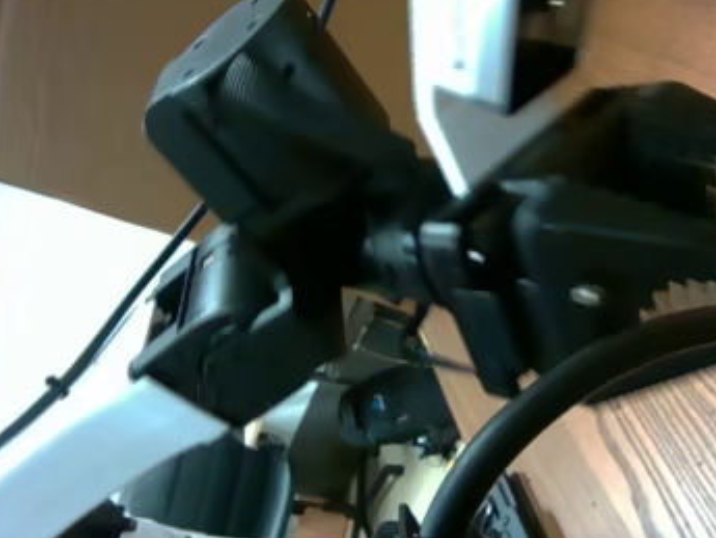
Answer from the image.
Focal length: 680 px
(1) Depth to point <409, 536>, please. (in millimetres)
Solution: 83
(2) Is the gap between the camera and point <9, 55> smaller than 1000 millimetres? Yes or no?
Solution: yes
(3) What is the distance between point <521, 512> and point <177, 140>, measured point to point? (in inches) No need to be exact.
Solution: 19
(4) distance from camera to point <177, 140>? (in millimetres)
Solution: 249
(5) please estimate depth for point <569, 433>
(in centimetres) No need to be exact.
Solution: 59
